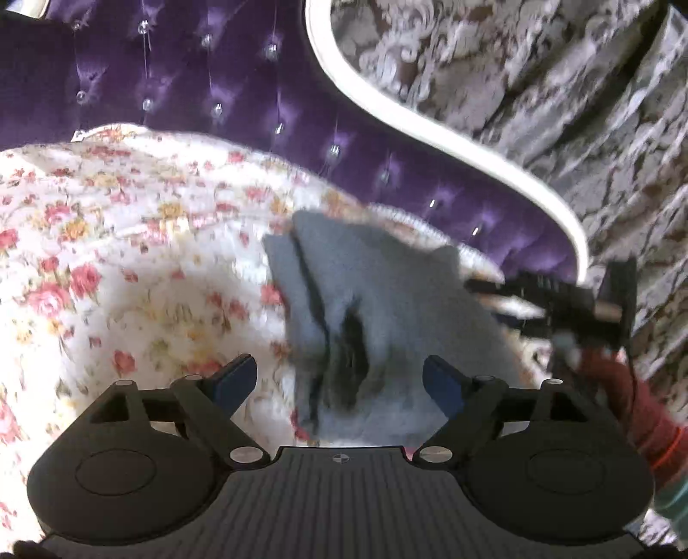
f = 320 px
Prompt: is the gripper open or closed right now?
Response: it's open

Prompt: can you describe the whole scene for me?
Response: a black gripper is held over a bed with a floral cover, and a crumpled grey cloth is lying on it. behind the bed is a purple tufted headboard with shiny buttons and a white trim, next to some patterned silvery-grey fabric. on the right there's another black device and what looks like an arm in a red sleeve.

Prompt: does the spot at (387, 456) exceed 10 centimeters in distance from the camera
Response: nope

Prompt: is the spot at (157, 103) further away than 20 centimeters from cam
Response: yep

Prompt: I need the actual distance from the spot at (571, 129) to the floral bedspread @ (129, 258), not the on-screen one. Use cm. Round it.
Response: 67

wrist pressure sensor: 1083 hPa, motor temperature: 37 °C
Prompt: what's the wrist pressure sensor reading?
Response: 1083 hPa

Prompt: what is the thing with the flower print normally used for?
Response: it's used to cover a bed and keep it neat or cosy.

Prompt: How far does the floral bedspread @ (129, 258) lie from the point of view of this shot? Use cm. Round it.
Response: 18

